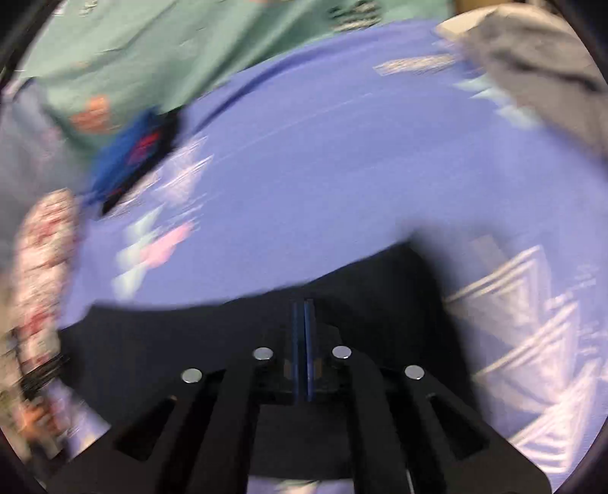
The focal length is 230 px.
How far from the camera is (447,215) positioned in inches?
5.74

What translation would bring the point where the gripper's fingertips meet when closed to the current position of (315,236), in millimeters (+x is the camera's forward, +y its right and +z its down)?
(51, 10, -45)

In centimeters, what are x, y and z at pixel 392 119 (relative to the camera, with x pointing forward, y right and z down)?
(21.8, 10.2, -14.2)

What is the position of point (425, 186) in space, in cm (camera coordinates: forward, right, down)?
(16.5, 10.0, -5.0)

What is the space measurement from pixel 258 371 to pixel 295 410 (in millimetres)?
67

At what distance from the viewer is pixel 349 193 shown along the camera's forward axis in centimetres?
18.9

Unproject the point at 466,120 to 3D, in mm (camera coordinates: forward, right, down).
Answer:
(184, 185, -143)

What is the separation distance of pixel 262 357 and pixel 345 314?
0.214 feet

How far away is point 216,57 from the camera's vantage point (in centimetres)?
38.3

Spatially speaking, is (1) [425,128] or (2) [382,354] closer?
(2) [382,354]

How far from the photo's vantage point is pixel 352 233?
0.17 metres

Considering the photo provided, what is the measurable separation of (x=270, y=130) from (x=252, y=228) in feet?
0.51

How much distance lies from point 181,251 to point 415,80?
389 mm

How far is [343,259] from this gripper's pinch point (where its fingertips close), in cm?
5.1

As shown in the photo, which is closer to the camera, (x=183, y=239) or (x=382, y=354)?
(x=382, y=354)

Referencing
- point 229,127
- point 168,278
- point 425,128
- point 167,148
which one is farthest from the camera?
point 167,148

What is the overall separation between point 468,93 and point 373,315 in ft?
1.07

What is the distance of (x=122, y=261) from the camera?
0.963 ft

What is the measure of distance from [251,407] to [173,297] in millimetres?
193

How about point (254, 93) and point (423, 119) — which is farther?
point (254, 93)

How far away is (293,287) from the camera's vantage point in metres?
0.16

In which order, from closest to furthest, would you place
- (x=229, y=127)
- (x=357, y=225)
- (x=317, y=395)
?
(x=317, y=395)
(x=357, y=225)
(x=229, y=127)

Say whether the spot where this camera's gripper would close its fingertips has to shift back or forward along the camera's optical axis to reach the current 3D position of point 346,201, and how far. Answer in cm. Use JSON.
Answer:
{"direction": "forward", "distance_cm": 5.6}

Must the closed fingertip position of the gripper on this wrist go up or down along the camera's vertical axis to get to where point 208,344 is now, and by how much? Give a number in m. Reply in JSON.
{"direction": "down", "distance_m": 0.031}

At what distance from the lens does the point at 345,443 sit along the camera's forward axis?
0.09m

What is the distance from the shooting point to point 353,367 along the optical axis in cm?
6.9

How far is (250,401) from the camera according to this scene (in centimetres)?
5.4
